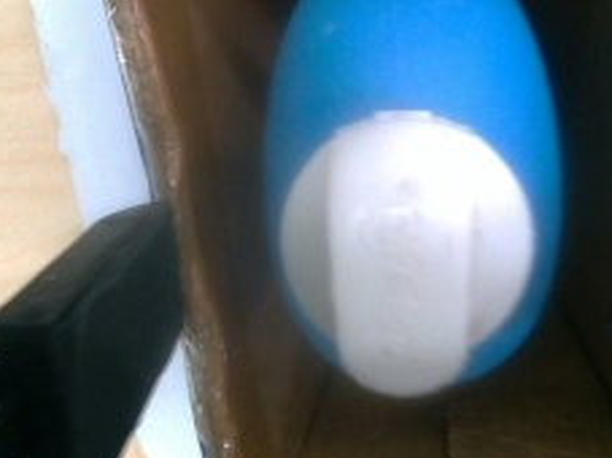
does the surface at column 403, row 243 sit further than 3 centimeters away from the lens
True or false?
True

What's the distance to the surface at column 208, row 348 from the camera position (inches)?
Around 3.9 inches

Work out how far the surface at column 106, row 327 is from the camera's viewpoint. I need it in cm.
Around 7.3 centimeters

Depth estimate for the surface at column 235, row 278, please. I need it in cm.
Around 11.4 centimeters

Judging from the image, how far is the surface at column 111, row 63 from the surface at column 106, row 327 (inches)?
Around 9.4 inches

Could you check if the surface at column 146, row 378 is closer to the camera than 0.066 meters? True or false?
False

